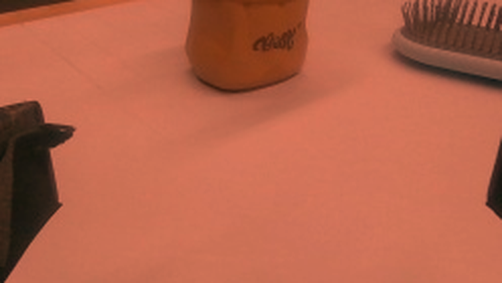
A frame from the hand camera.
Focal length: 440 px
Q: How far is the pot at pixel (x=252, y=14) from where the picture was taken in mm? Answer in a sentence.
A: Relative to the camera, the pot at pixel (x=252, y=14) sits at a depth of 349 millimeters.
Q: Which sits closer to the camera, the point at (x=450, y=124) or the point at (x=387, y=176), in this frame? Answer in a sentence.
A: Between the point at (x=450, y=124) and the point at (x=387, y=176), the one more in the foreground is the point at (x=387, y=176).
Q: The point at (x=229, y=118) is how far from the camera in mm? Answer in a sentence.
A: The depth of the point at (x=229, y=118) is 347 millimeters.
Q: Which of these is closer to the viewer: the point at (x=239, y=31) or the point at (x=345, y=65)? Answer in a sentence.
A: Weighing the point at (x=239, y=31) against the point at (x=345, y=65) for camera distance, the nearer is the point at (x=239, y=31).
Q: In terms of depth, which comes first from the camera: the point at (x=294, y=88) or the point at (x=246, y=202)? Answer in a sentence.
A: The point at (x=294, y=88) and the point at (x=246, y=202) differ in depth, and the closer of them is the point at (x=246, y=202).
